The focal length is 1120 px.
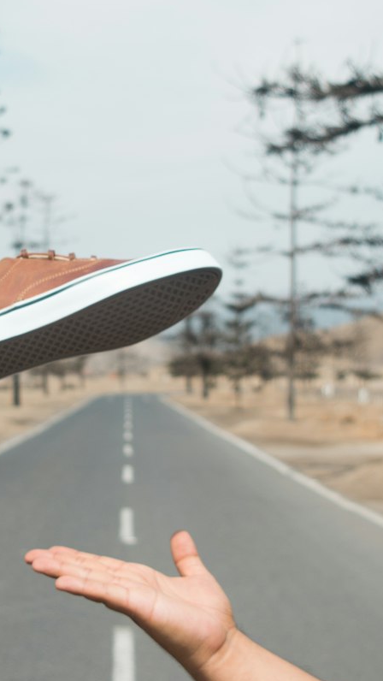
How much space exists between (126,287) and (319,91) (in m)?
16.1

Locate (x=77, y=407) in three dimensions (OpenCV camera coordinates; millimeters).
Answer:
(-5448, 3186, 53440)

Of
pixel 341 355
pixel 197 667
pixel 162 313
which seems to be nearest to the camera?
pixel 197 667

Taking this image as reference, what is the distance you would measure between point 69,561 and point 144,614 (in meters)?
0.18

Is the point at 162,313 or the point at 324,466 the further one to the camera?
the point at 324,466

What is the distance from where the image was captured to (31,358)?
1.68m

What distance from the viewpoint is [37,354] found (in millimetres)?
1675

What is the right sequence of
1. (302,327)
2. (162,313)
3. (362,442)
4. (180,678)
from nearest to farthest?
1. (162,313)
2. (180,678)
3. (362,442)
4. (302,327)

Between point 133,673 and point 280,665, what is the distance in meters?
5.80

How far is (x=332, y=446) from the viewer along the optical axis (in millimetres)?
27450

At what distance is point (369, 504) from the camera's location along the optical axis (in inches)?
616

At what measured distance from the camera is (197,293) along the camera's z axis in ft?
5.61

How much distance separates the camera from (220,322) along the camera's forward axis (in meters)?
76.0

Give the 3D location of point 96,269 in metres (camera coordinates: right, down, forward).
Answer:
(-0.14, -0.10, 1.61)

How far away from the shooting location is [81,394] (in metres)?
77.5

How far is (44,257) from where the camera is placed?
163cm

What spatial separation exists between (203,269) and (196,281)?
0.05 meters

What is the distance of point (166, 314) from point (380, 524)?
12043 mm

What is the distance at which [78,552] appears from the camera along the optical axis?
5.19 ft

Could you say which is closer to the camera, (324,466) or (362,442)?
(324,466)

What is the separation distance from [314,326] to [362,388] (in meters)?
17.1

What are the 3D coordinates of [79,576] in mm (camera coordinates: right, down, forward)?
(-149, 312, 1498)
